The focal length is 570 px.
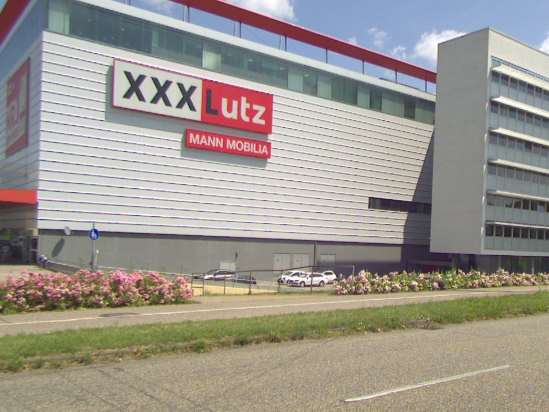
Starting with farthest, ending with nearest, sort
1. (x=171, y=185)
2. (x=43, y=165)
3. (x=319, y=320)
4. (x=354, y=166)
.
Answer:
(x=354, y=166)
(x=171, y=185)
(x=43, y=165)
(x=319, y=320)

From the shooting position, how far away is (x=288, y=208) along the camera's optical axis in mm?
67869

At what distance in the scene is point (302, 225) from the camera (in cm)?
6885

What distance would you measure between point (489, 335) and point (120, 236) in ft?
167

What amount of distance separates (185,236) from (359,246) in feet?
81.0

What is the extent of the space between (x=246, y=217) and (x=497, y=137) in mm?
30035

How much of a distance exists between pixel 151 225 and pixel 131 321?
49.3 meters

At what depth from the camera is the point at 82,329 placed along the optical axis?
29.2ft

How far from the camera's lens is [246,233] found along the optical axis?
64.6m

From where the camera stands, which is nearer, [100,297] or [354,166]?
[100,297]

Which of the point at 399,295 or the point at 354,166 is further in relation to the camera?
the point at 354,166

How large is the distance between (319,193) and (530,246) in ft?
87.7

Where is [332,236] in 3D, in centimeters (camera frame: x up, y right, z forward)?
(-372, 742, 7139)

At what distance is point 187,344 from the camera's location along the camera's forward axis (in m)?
8.44

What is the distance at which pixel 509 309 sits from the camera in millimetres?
13194

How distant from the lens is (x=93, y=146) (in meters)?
55.9

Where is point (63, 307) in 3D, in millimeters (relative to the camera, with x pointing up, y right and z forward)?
(-2100, -4447, 12447)

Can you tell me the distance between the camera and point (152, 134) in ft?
194

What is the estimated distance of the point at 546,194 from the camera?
69046mm

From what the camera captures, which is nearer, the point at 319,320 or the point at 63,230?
the point at 319,320

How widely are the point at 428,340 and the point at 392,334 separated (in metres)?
0.81

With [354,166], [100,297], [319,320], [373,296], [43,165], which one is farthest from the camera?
[354,166]

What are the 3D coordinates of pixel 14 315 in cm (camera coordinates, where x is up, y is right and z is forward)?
(-206, -501, 1143)
